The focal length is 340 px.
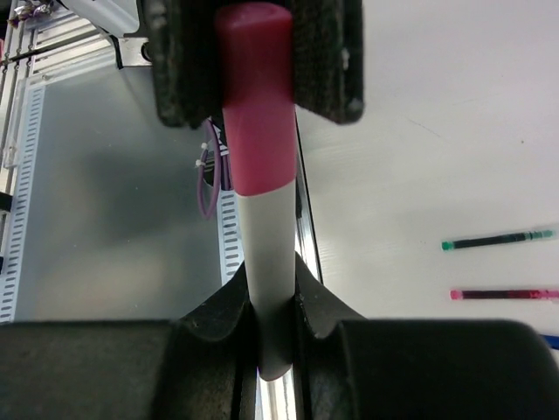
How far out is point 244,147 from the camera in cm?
6.8

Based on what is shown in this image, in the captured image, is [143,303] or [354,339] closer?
[354,339]

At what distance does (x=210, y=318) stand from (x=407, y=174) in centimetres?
40.4

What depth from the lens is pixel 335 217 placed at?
439mm

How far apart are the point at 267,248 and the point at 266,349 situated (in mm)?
41

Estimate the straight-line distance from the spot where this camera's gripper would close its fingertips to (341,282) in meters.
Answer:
0.283

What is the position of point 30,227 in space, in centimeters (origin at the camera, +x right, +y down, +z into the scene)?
(-40.8, 2.8, 55.6)

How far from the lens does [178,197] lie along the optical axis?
505 mm

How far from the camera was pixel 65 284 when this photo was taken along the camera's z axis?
0.506 meters

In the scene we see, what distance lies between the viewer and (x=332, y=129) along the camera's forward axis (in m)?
0.479

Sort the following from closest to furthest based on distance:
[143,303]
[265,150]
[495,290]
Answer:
[265,150], [495,290], [143,303]

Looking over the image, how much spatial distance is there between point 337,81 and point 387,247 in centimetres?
38.5

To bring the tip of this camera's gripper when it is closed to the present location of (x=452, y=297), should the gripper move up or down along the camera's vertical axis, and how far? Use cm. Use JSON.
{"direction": "down", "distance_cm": 7.6}

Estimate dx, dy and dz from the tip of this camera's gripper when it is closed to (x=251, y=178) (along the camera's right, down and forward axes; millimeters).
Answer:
(-3, -28, -78)

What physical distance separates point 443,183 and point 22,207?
2.155 feet

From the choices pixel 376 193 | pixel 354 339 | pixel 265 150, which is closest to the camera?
pixel 354 339

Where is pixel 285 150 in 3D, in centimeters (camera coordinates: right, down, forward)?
(0.1, -1.2, 7.0)

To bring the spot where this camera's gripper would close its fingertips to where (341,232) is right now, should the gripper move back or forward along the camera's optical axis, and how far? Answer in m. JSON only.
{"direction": "forward", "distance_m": 0.282}

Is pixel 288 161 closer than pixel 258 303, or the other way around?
pixel 288 161

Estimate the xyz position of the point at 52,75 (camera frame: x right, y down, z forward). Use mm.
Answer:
(-438, -263, 658)

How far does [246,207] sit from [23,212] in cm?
65.1

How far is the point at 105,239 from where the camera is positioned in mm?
513

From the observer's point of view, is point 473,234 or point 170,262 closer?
point 473,234

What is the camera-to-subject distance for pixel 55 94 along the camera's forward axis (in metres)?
0.640

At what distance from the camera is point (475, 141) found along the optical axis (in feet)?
1.394

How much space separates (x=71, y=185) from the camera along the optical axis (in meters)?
0.562

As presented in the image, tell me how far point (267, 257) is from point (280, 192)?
19 mm
